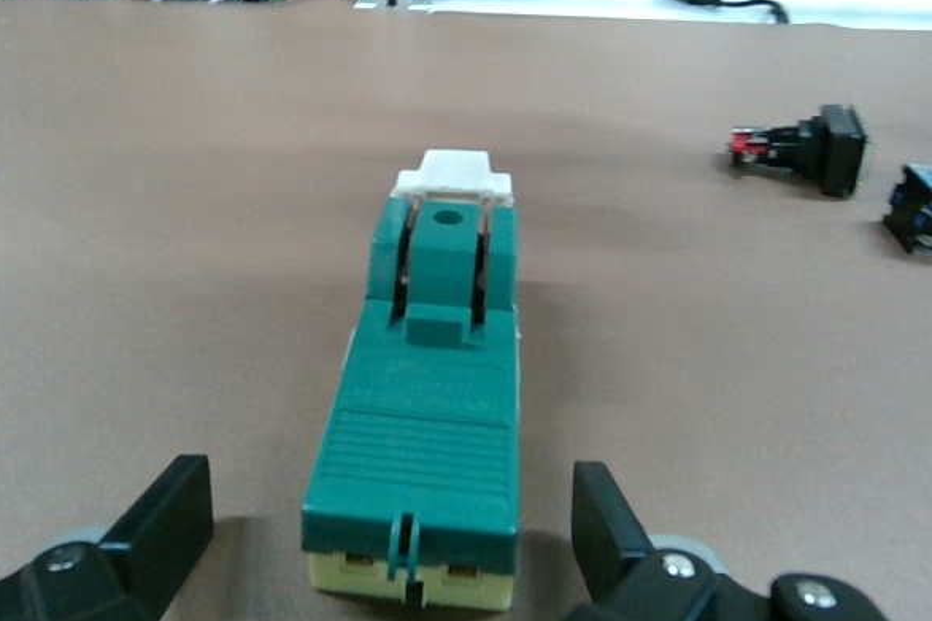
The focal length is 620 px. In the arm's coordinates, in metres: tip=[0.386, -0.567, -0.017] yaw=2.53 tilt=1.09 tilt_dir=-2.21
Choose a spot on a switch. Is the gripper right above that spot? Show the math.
Switch: pixel (434, 399)
Where the gripper would land: (390, 495)
Gap right in the picture ≈ 0.010 m
Gap up in the picture ≈ -0.003 m
Picture right, in the arm's axes = (cos(yaw), sin(yaw)) = (cos(2.53), sin(2.53)) = (-0.819, 0.574)
Picture up, in the arm's axes = (-sin(yaw), cos(yaw)) = (-0.574, -0.819)
Move = gap right × picture right + gap up × picture up = 0.010 × (-0.819, 0.574) + (-0.003) × (-0.574, -0.819) = (-0.006, 0.008) m
Target = tip + move = (0.386, -0.567) + (-0.006, 0.008) = (0.380, -0.559) m
Length of the move = √((-0.006)² + 0.008²) = 0.010 m
Lined up (within 0.02 m)? 0.010 < 0.02, so yes
